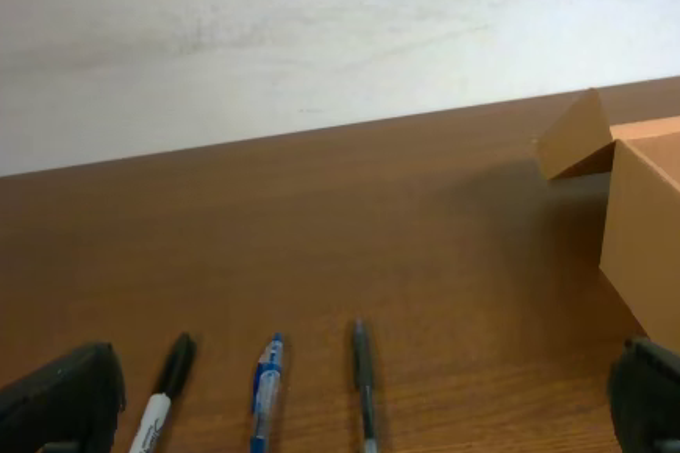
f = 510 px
### If the arm was aimed at the black-capped white marker at pixel (182, 352) but stopped at the dark pen at pixel (360, 336), on which side of its target did it miss, right or left?
right

### Moving a pointer rightward across the image, is the black-capped white marker at pixel (182, 352) reached after the dark pen at pixel (360, 336)?
no

